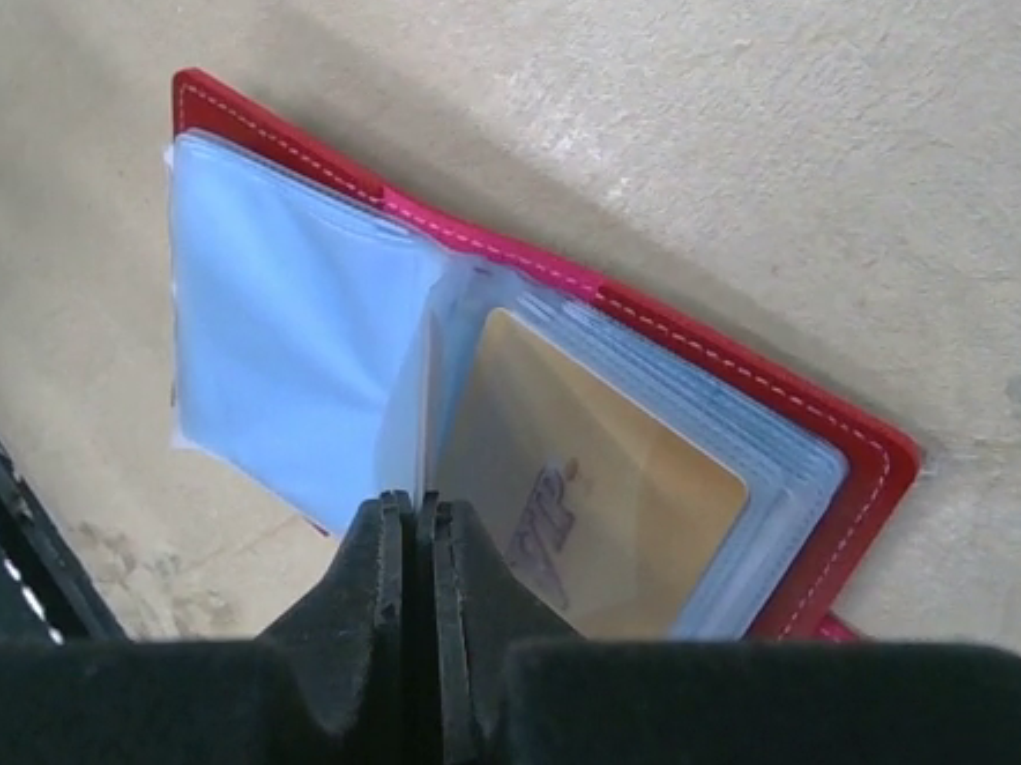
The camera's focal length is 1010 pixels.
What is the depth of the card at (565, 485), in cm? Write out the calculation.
Physical span ≈ 5.2 cm
Endpoints: (457, 406), (696, 581)
Span in pixels = √((696 - 457)² + (581 - 406)²) = 296 px
Depth = focal length · physical span / span in pixels = 1010 · 5.2 / 296 = 17.7 cm
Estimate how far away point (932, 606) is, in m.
0.166
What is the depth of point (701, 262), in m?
0.177
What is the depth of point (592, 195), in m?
0.187
